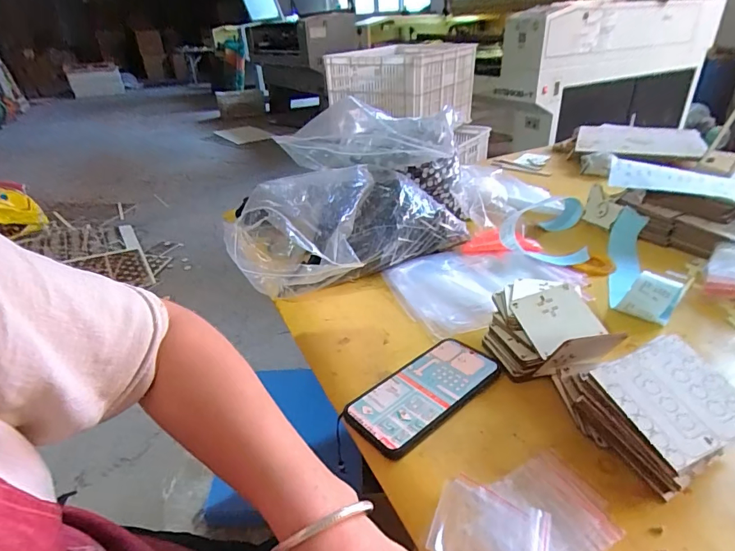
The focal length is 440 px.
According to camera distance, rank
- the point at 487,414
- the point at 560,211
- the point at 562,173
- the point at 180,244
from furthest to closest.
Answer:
the point at 180,244 > the point at 562,173 > the point at 560,211 > the point at 487,414

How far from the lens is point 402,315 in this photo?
1.898 ft

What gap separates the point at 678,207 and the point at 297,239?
61.8 centimetres

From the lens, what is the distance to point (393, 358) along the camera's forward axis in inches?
19.99

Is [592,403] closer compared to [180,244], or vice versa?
[592,403]

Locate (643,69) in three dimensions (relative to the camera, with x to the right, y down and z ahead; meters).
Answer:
(1.354, -1.007, 2.145)

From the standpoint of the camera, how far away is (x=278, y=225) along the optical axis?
21.27 inches

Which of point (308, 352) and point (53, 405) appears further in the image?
point (308, 352)

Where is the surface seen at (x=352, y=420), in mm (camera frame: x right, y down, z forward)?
(-15, 139, 419)

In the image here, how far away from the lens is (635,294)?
1.724 feet

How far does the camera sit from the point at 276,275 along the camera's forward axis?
0.562 metres

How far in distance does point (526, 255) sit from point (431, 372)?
316 mm

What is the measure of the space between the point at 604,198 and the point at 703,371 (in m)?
0.483

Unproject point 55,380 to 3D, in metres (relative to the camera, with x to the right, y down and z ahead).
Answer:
(-0.183, 0.062, 0.257)

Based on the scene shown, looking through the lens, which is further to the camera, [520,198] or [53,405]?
[520,198]

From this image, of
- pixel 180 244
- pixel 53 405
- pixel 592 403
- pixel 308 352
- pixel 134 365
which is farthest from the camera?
pixel 180 244

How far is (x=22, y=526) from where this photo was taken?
0.232m

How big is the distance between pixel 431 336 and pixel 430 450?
0.169m

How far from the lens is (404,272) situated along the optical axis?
0.665 metres

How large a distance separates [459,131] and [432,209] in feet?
4.045

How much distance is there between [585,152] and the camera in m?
1.100

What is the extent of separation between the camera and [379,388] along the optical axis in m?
0.451

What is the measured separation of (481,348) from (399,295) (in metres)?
0.154
